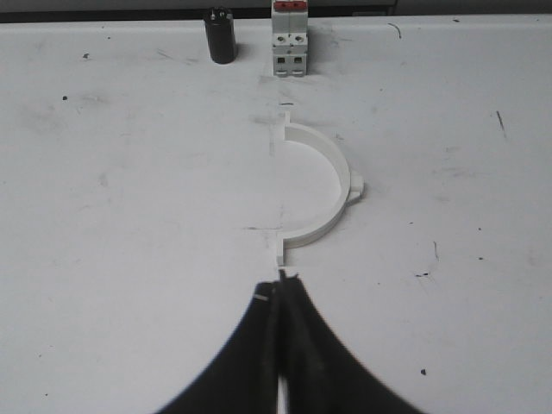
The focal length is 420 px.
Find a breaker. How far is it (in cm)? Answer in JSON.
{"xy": [290, 15], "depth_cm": 41.1}
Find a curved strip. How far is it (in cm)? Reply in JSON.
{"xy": [296, 133], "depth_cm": 40.7}
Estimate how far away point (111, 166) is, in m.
0.404
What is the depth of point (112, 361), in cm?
31.5
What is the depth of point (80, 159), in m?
0.409
